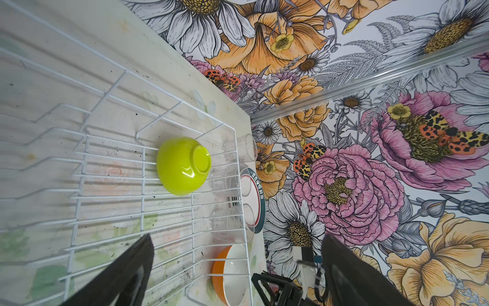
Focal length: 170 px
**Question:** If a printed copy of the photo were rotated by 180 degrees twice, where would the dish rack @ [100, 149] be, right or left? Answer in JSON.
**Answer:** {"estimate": "left"}

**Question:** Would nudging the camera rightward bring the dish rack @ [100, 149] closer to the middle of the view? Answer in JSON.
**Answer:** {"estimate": "no"}

